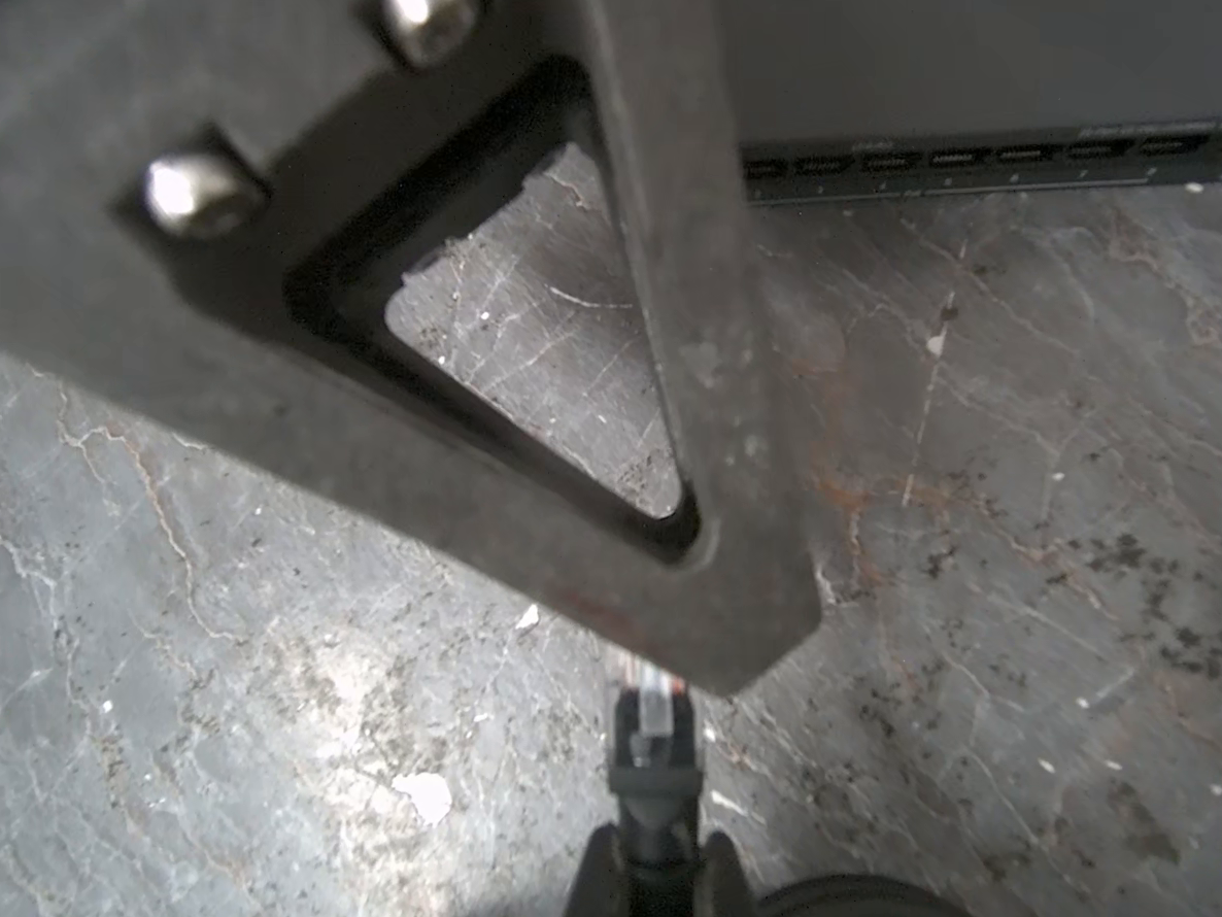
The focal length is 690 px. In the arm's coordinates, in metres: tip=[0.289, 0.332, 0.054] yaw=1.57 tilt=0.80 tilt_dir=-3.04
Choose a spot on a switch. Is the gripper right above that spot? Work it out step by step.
Switch: pixel (1059, 7)
Spot straight below the gripper: (659, 863)
Error right in the picture: about 0.085 m
Error up in the picture: about 0.150 m
Picture right, in the arm's axes = (cos(yaw), sin(yaw)) = (cos(1.57), sin(1.57)) = (0.001, 1.000)
Picture up, in the arm's axes = (-sin(yaw), cos(yaw)) = (-1.000, 0.001)
Move = error right * picture right + error up * picture up = 0.085 * (0.001, 1.000) + 0.150 * (-1.000, 0.001) = (-0.150, 0.085) m
Target = tip + move = (0.289, 0.332) + (-0.150, 0.085) = (0.139, 0.417) m
Length of the move = sqrt((-0.150)^2 + 0.085^2) = 0.172 m
Lined up (within 0.02 m)? 0.172 >= 0.02, so no
